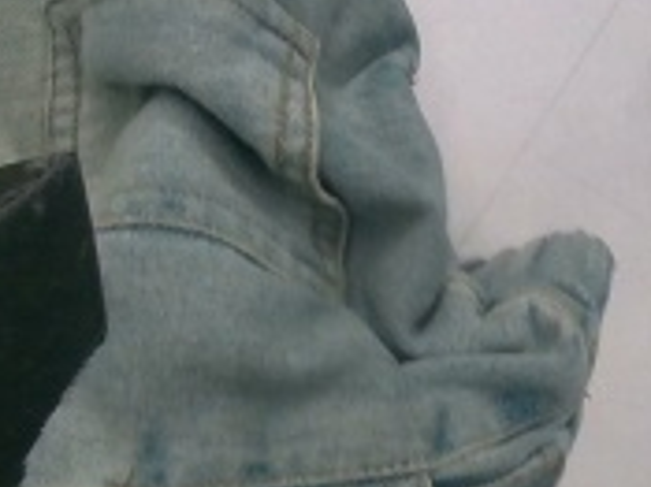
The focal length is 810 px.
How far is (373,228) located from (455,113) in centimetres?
12.8

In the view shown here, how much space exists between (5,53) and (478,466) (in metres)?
0.15

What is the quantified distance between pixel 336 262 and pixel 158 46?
2.38 inches

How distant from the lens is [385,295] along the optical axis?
186 mm

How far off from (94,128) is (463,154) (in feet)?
0.43

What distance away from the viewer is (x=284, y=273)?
17.3 centimetres

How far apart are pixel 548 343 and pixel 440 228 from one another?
0.04 metres

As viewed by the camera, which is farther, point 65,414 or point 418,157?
point 418,157

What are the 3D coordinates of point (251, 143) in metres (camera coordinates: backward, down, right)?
(-0.173, -0.021, -0.015)

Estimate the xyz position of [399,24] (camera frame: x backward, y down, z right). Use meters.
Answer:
(-0.236, -0.064, 0.022)

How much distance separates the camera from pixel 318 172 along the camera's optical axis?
18.0 centimetres

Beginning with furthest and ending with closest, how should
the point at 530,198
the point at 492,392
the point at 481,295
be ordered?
the point at 530,198 → the point at 481,295 → the point at 492,392

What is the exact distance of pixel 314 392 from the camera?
6.23 inches

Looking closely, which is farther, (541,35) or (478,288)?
(541,35)

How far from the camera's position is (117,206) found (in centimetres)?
16.4

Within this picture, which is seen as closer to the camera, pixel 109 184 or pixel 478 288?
pixel 109 184

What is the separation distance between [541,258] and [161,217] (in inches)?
4.05

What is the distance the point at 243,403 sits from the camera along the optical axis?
0.16 meters

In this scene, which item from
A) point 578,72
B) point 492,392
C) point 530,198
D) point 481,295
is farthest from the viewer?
point 578,72

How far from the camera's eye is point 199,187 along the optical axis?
0.549ft

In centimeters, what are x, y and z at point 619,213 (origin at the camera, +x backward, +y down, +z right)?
(-28.9, -1.1, 11.0)

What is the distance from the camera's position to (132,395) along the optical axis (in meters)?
0.16

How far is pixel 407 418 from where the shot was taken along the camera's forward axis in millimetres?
157
